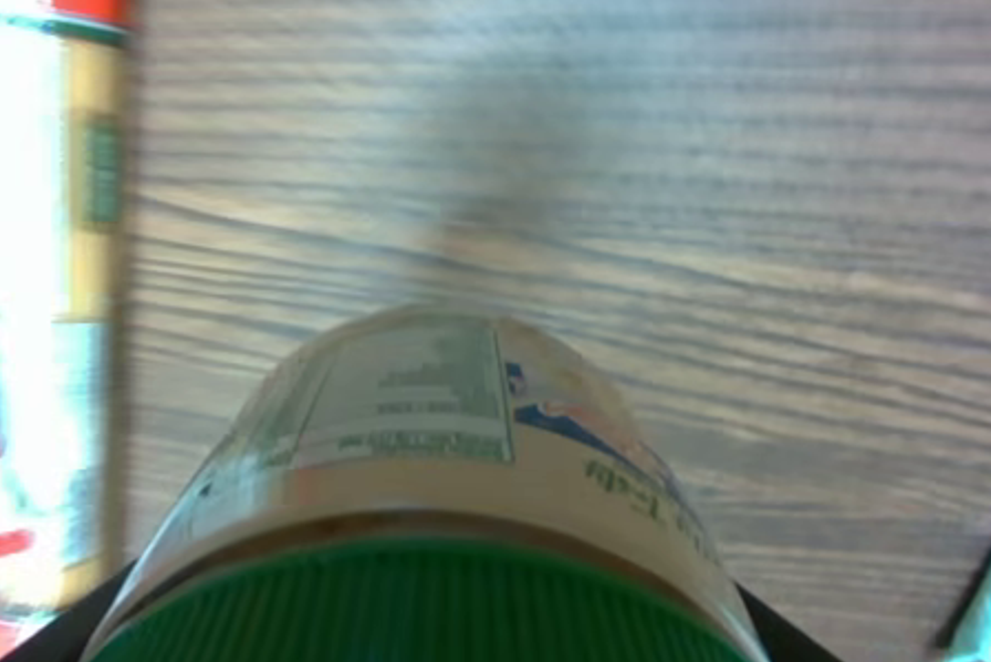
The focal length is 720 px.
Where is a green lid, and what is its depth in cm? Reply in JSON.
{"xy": [379, 634], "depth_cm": 5.3}
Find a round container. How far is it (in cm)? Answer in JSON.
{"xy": [428, 567], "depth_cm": 5.7}
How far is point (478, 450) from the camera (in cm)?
7.0
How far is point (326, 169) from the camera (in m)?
0.22
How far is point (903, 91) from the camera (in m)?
0.20
